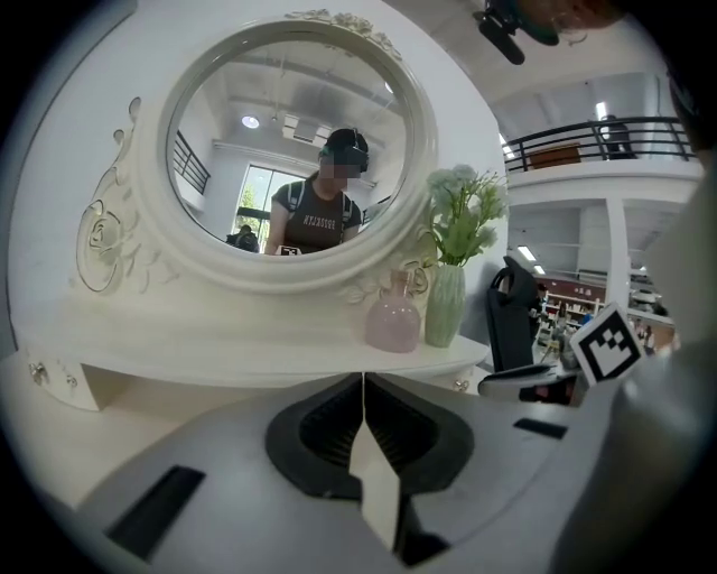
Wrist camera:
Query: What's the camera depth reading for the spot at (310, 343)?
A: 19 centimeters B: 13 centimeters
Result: A
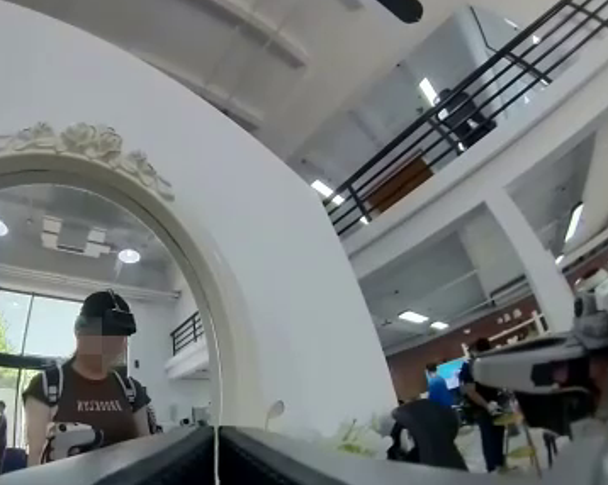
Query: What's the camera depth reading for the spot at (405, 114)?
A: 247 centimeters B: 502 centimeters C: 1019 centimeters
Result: B
